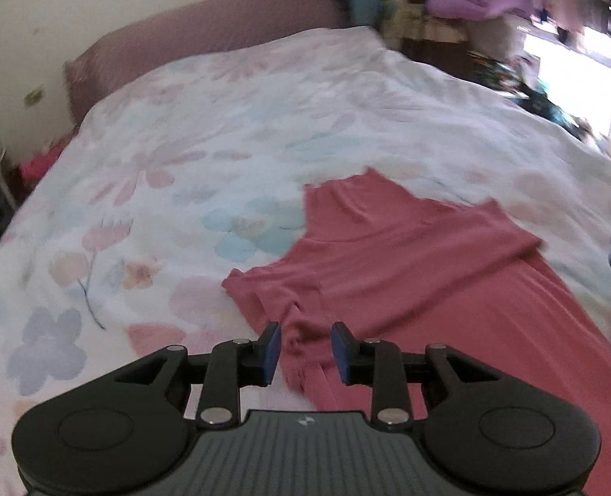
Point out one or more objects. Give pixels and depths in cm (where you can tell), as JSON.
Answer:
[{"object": "floral bedspread", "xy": [163, 157], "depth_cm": 68.5}, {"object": "bright window", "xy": [578, 69]}, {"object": "mauve headboard", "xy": [207, 32], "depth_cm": 134.5}]

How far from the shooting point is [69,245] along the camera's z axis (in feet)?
1.470

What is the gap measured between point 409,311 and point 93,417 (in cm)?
29.2

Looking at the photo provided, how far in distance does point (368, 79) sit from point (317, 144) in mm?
580

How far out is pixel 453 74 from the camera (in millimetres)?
1437

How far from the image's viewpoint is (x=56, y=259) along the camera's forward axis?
0.419 m

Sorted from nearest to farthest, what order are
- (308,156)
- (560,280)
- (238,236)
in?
(560,280), (238,236), (308,156)

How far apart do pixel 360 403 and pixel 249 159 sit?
52.3 centimetres

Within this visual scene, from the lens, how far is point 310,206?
44.4 centimetres

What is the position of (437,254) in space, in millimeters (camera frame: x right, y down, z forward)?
(164, 7, 349)

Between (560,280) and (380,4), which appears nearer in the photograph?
(560,280)

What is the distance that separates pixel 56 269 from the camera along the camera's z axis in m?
0.401

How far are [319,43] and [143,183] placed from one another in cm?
120.5

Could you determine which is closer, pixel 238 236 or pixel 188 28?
pixel 238 236

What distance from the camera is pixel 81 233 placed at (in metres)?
0.480

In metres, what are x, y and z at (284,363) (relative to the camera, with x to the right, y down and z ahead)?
(-0.019, 0.103, 0.256)

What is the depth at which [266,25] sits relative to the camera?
1.410 m

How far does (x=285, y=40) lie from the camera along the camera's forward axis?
132.2 centimetres
